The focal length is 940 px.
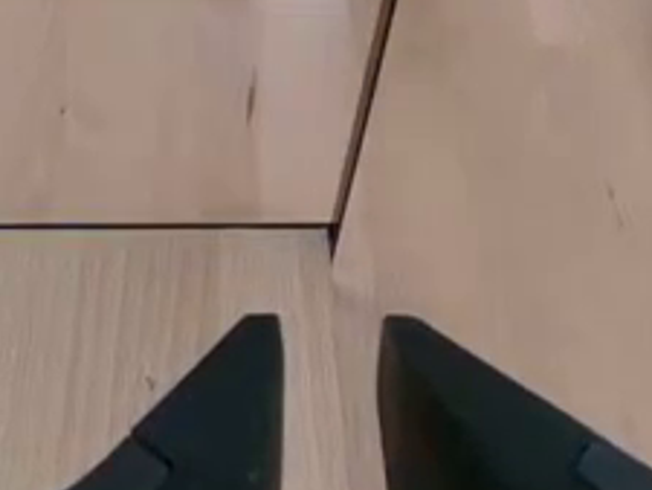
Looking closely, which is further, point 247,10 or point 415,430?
point 247,10

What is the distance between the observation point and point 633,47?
0.491m

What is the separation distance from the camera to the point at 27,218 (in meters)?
0.398

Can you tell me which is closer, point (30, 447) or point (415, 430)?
point (415, 430)

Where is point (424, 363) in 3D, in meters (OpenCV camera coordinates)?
(0.009, 0.012, 0.094)

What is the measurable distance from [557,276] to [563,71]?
0.396 ft

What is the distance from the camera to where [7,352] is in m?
0.317

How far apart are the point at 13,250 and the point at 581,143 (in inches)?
10.55

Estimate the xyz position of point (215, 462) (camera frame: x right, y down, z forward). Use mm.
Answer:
(-8, 16, 71)

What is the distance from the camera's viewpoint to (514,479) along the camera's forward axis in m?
0.071

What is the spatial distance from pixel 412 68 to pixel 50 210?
0.626 ft

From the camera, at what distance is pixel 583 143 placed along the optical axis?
17.92 inches

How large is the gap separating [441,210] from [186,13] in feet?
0.545

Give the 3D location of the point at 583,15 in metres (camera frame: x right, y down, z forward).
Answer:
(0.134, -0.121, 0.500)

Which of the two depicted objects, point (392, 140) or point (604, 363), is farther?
point (392, 140)

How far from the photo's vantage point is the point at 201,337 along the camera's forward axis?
0.329 m

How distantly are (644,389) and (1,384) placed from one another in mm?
251

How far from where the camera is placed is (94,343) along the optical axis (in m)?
0.322

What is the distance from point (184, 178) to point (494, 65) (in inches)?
6.67

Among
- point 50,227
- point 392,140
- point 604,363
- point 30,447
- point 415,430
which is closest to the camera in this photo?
point 415,430

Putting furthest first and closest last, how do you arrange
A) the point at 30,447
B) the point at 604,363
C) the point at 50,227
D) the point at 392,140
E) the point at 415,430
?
the point at 392,140
the point at 604,363
the point at 50,227
the point at 30,447
the point at 415,430

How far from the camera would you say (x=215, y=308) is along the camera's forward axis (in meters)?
0.336

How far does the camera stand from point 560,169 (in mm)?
445
